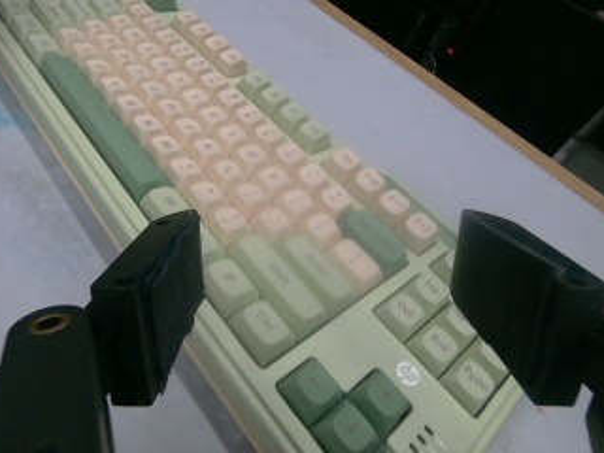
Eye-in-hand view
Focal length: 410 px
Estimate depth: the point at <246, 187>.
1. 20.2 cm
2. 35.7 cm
1
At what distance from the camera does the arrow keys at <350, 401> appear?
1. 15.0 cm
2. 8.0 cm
1
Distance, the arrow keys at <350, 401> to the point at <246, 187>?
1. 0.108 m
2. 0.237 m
1
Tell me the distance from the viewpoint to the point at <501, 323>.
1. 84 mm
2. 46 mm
1
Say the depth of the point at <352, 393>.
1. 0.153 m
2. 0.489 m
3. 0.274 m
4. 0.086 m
1
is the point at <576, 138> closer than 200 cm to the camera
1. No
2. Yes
2
